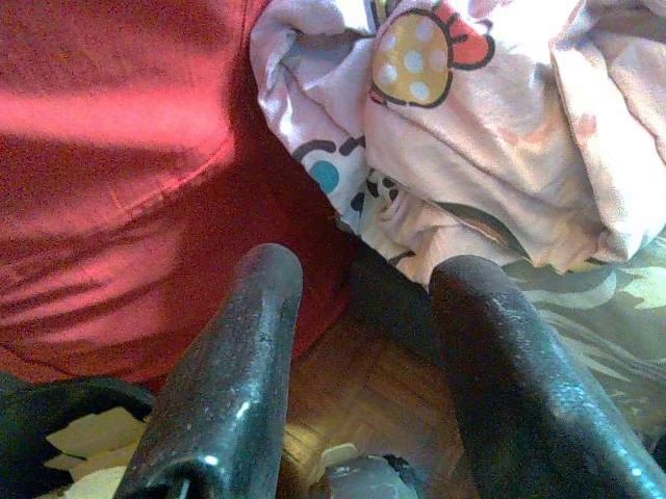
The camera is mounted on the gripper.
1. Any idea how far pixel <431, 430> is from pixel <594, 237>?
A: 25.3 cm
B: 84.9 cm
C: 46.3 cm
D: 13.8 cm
C
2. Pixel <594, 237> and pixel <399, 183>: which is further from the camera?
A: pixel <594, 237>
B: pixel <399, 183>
B
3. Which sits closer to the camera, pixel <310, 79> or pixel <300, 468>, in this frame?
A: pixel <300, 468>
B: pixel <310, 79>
B
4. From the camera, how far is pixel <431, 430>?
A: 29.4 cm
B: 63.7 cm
B
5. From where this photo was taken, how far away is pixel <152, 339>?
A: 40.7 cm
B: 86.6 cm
A
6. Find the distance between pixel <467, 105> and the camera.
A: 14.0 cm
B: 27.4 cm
B
